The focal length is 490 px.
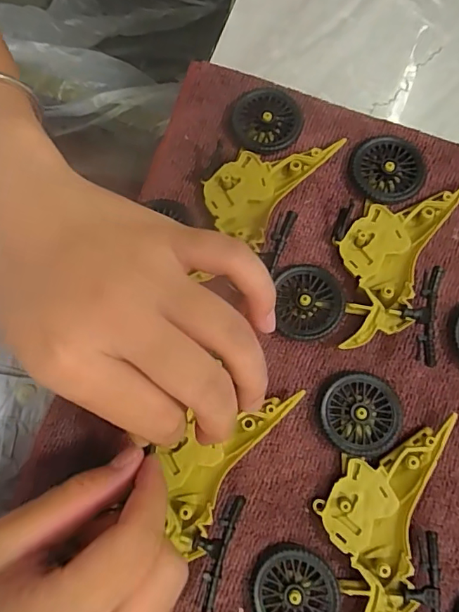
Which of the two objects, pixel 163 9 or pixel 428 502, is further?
pixel 163 9

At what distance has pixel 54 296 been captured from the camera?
152 mm

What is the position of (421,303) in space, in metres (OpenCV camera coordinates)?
(0.091, -0.001, 0.232)

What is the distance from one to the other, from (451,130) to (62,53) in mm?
313

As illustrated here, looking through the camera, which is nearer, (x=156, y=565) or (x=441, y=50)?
(x=156, y=565)

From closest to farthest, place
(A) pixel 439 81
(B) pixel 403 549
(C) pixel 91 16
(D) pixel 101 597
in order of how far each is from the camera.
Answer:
(D) pixel 101 597
(B) pixel 403 549
(A) pixel 439 81
(C) pixel 91 16

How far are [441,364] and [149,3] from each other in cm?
72.3

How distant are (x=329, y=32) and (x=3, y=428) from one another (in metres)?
0.297

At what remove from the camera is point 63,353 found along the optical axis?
15.0 centimetres

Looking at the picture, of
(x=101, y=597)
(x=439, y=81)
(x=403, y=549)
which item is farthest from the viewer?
(x=439, y=81)

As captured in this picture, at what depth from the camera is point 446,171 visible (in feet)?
0.838

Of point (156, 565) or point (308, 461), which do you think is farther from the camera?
point (308, 461)

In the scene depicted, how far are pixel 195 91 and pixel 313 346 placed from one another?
149mm

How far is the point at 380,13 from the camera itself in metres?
0.278

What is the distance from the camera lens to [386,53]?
0.901ft

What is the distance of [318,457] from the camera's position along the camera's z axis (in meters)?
0.235

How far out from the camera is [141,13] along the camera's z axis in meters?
0.693

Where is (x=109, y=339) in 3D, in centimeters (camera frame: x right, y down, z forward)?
(-3.7, 1.0, 15.3)

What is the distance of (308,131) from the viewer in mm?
259

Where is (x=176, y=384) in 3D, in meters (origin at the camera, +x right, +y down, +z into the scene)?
(-0.017, 0.025, 0.159)

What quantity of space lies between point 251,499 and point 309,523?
2.8 centimetres

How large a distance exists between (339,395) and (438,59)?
19.8cm

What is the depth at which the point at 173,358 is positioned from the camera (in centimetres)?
15.8
